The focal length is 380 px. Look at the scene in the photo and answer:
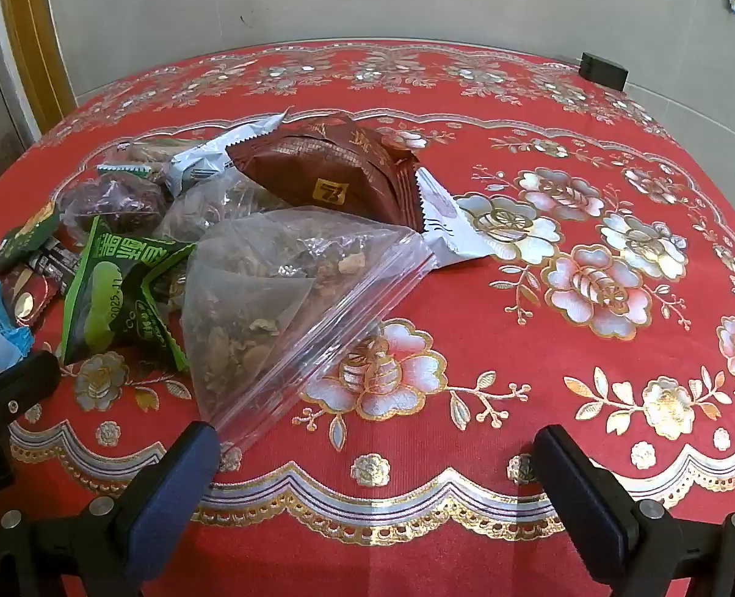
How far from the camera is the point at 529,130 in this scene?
0.832 ft

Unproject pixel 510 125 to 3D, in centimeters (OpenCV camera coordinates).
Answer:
(10.9, -13.7, 25.7)

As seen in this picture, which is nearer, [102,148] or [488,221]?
[488,221]

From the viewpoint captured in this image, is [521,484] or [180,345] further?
[180,345]

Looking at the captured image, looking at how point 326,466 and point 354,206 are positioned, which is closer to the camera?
point 326,466

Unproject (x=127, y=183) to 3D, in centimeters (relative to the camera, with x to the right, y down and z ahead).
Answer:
(-11.2, -5.6, 14.5)

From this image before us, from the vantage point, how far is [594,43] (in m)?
0.42

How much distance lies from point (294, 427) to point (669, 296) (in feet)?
0.62

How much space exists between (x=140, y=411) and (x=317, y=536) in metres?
0.08

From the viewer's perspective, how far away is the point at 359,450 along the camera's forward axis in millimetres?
110

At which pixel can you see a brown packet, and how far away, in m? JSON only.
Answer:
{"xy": [331, 172], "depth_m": 0.125}

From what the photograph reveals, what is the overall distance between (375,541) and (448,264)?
0.11 m

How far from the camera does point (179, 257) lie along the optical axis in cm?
13.0

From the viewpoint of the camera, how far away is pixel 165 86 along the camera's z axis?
375mm

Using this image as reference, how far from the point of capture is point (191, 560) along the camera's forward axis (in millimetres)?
85

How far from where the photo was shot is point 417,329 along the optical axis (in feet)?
0.45

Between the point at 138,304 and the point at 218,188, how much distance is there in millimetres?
61

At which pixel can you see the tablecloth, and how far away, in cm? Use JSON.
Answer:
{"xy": [626, 293], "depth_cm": 14.9}

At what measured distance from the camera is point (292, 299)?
0.11 metres
